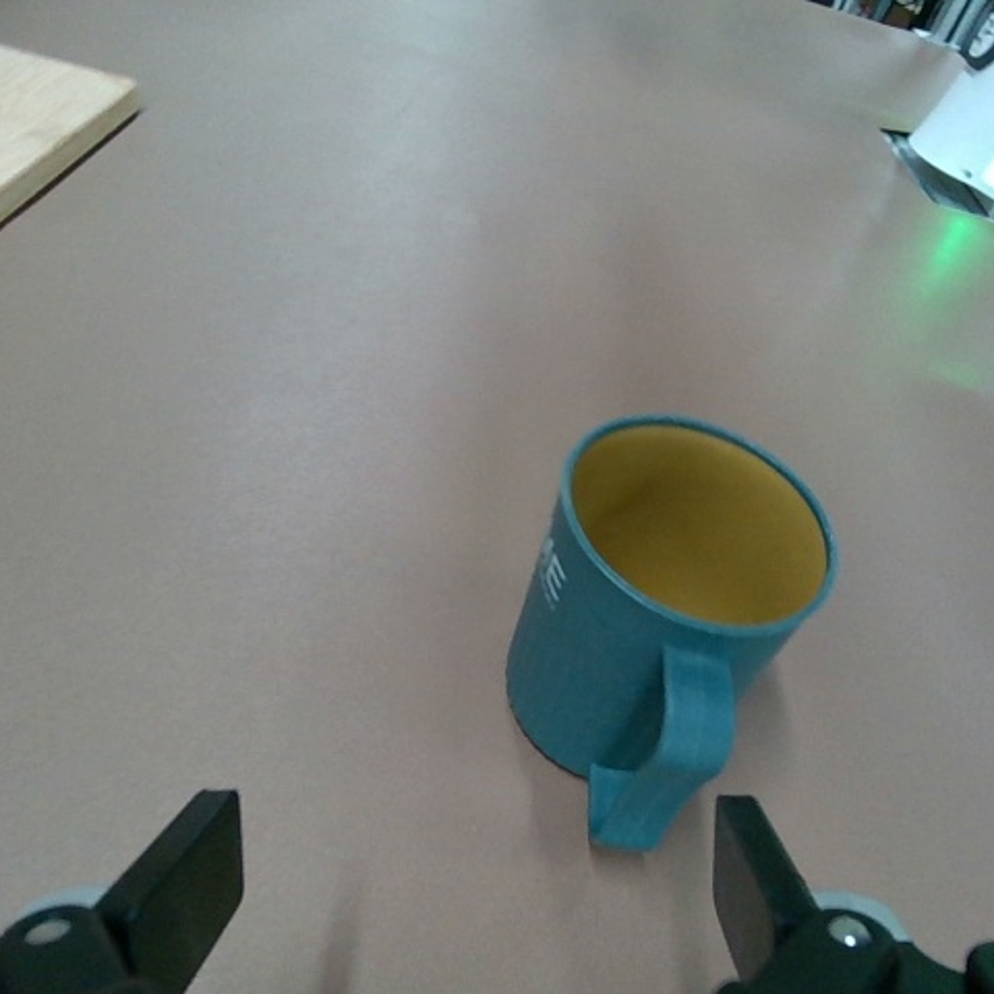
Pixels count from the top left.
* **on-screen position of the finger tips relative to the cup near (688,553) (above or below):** below
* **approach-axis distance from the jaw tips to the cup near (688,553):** 11.1 centimeters
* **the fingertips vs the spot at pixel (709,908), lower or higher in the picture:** higher
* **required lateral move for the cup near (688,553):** right
